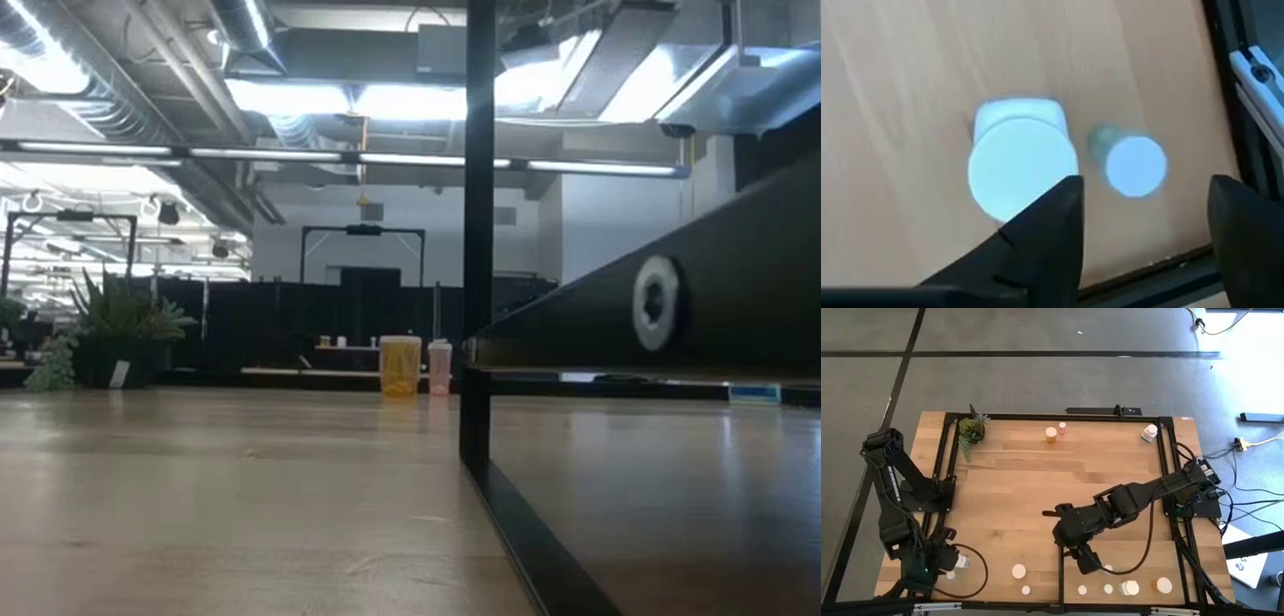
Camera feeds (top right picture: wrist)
Could you work out how far sideways the hand needs to shift to line up with the white bottle near <1024, 158>? Reply in plain English.
Around 3.8 centimeters to the left.
How far forward of the tool tip is the white bottle near <1024, 158>, along the tool axis? Reply in plain English.
5.0 centimeters along the approach axis.
